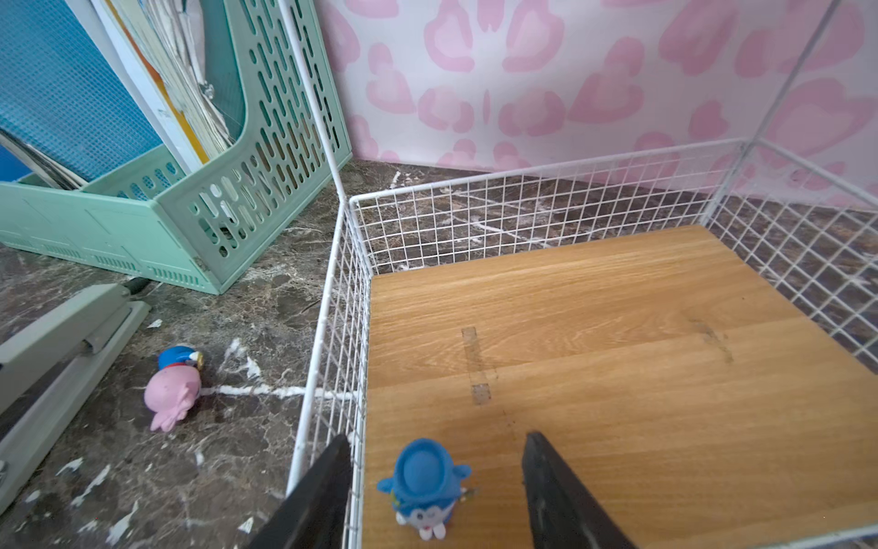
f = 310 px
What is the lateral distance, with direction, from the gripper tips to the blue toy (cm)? 0.5 cm left
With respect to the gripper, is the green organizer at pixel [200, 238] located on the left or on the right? left
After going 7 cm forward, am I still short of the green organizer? yes
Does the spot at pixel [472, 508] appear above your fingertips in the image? no
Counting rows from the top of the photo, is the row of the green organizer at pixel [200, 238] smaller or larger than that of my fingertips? smaller
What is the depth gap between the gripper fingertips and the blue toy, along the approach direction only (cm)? around 1.0 cm
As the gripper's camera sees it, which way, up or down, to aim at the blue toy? down
